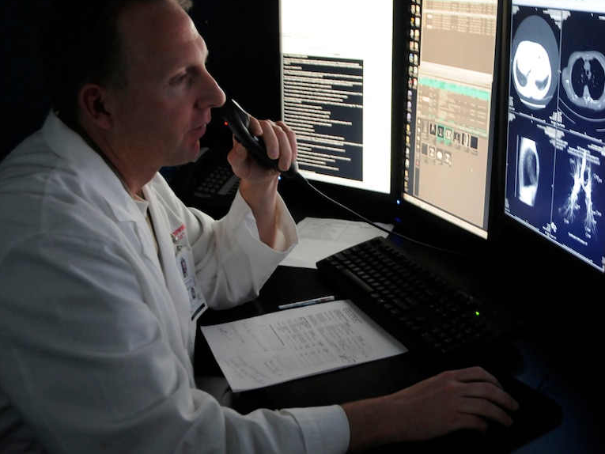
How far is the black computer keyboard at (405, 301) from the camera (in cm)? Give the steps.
Edge pixels: (345, 248), (493, 348)
Real size ≈ 31.5 cm
Size in the image = √((493 − 345)² + (348 − 248)²) = 179 px
Focal length ≈ 700 px
Distance = focal length × real size ÷ size in the image = 700 × 31.5 ÷ 179 = 123.2 cm
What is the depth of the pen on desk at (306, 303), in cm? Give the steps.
Edge pixels: (277, 309), (335, 297)
Real size ≈ 11.2 cm
Size in the image = √((335 − 277)² + (309 − 297)²) = 59 px
Distance = focal length × real size ÷ size in the image = 700 × 11.2 ÷ 59 = 132.9 cm
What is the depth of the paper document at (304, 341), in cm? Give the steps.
Edge pixels: (216, 361), (382, 328)
Real size ≈ 28.5 cm
Size in the image = √((382 − 216)² + (361 − 328)²) = 169 px
Distance = focal length × real size ÷ size in the image = 700 × 28.5 ÷ 169 = 118.0 cm
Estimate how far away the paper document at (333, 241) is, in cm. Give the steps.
Edge pixels: (296, 228), (387, 236)
Real size ≈ 21.6 cm
Size in the image = √((387 − 296)² + (236 − 228)²) = 91 px
Distance = focal length × real size ÷ size in the image = 700 × 21.6 ÷ 91 = 166.2 cm
